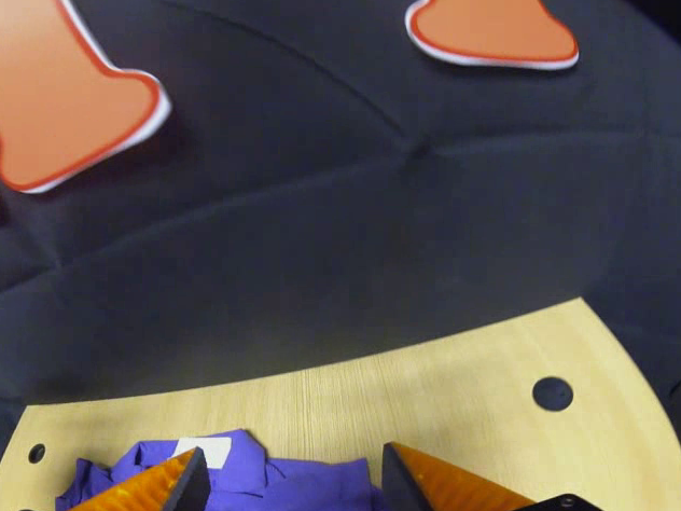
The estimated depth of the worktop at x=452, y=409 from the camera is 38.0 cm.
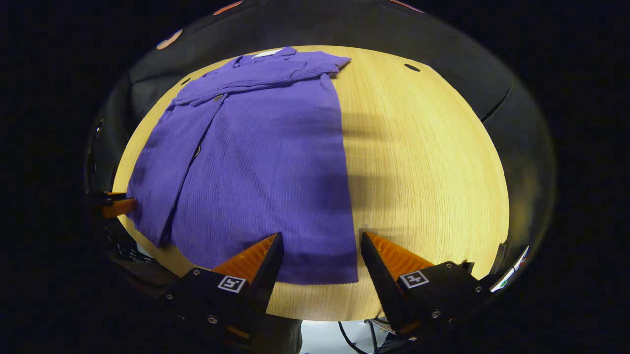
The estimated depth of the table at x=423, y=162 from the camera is 16.7 cm.
